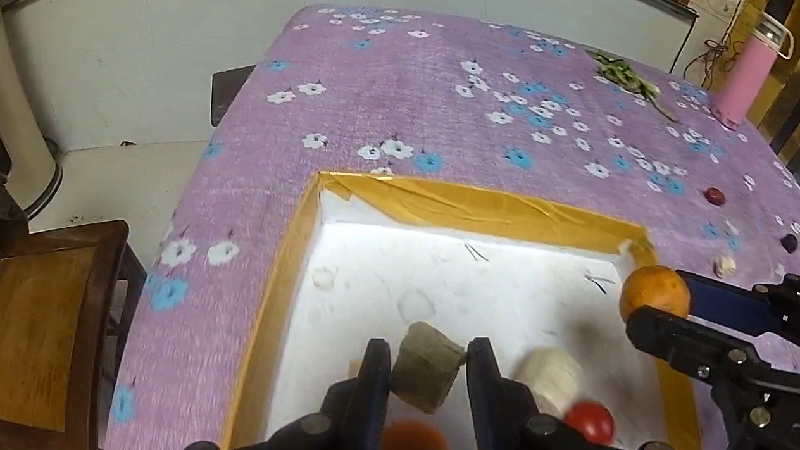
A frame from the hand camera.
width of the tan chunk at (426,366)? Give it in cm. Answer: 2 cm, roughly.
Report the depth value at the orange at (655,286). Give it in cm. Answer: Roughly 14 cm from the viewpoint.
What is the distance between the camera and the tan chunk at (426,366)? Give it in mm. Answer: It's roughly 108 mm from the lens.
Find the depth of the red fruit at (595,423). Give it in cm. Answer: Estimated at 17 cm.
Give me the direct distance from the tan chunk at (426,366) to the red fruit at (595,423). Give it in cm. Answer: It comes to 11 cm.
